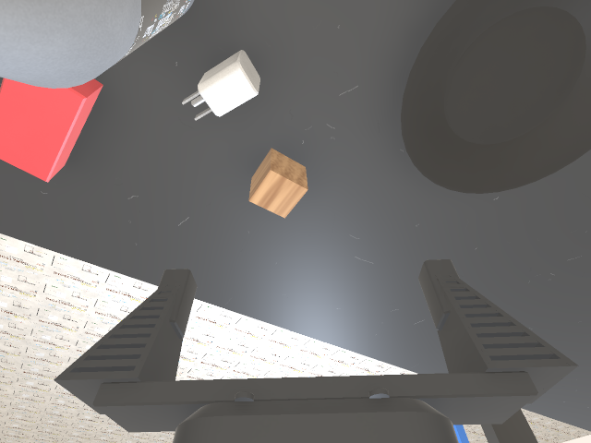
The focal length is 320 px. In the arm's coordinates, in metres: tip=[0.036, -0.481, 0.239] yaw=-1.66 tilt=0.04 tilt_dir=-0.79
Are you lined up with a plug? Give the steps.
Plug: at (226, 85)
Where the gripper would land: (294, 112)
Offset right in the picture ~ -0.041 m
Offset up in the picture ~ 0.033 m
Picture right, in the arm's axes = (cos(yaw), sin(yaw)) = (cos(-1.66), sin(-1.66)) = (-0.089, -0.996)
Picture up, in the arm's axes = (-sin(yaw), cos(yaw)) = (0.996, -0.089)
Move = offset right * picture right + offset up * picture up = -0.041 * (-0.089, -0.996) + 0.033 * (0.996, -0.089) = (0.037, 0.038) m
New position = tip + move = (0.036, -0.481) + (0.037, 0.038) = (0.073, -0.443) m
Length of the move = sqrt(0.037**2 + 0.038**2) = 0.053 m
Lined up (within 0.02 m)? 0.053 >= 0.02, so no
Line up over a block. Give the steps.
Block: at (278, 184)
Where the gripper would land: (294, 112)
Offset right in the picture ~ -0.015 m
Offset up in the picture ~ -0.042 m
Picture right, in the arm's axes = (cos(yaw), sin(yaw)) = (cos(-1.66), sin(-1.66)) = (-0.089, -0.996)
Picture up, in the arm's axes = (-sin(yaw), cos(yaw)) = (0.996, -0.089)
Move = offset right * picture right + offset up * picture up = -0.015 * (-0.089, -0.996) + (-0.042) * (0.996, -0.089) = (-0.040, 0.019) m
New position = tip + move = (0.036, -0.481) + (-0.040, 0.019) = (-0.004, -0.462) m
Length of the move = sqrt((-0.040)**2 + 0.019**2) = 0.044 m
Lined up before the move (within 0.02 m)? 0.044 >= 0.02, so no
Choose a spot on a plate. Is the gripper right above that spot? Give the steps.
Plate: at (500, 94)
Where the gripper would land: (294, 112)
Offset right in the picture ~ 0.154 m
Offset up in the picture ~ 0.006 m
Picture right, in the arm's axes = (cos(yaw), sin(yaw)) = (cos(-1.66), sin(-1.66)) = (-0.089, -0.996)
Picture up, in the arm's axes = (-sin(yaw), cos(yaw)) = (0.996, -0.089)
Move = offset right * picture right + offset up * picture up = 0.154 * (-0.089, -0.996) + 0.006 * (0.996, -0.089) = (-0.008, -0.154) m
New position = tip + move = (0.036, -0.481) + (-0.008, -0.154) = (0.028, -0.635) m
Length of the move = sqrt((-0.008)**2 + (-0.154)**2) = 0.154 m
Lined up (within 0.02 m)? 0.154 >= 0.02, so no
